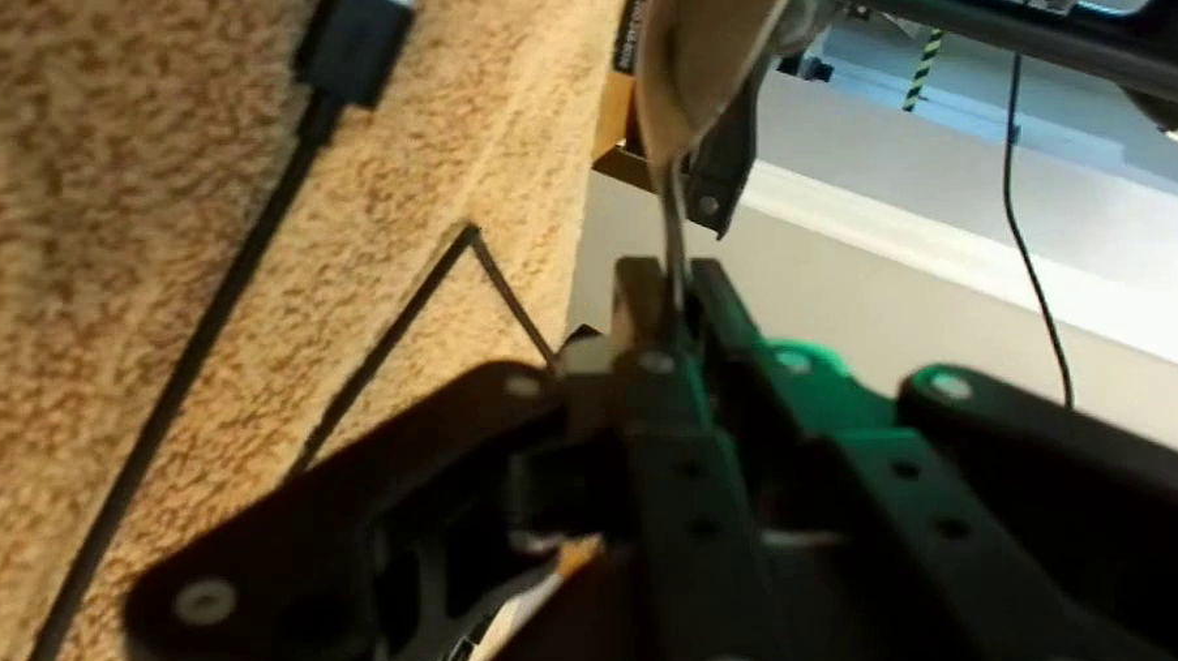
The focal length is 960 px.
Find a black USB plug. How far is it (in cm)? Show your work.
Pixel: (360, 17)
Opposite edges: (314, 10), (400, 48)
Size in pixels = sqrt((400 - 314)^2 + (48 - 10)^2) = 94 px
Physical size ≈ 1.5 cm
Depth = focal length * physical size / size in pixels = 960 * 1.5 / 94 = 15.3 cm
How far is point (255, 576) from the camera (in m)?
0.087
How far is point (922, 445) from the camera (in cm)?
10.2
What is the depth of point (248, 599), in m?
0.084
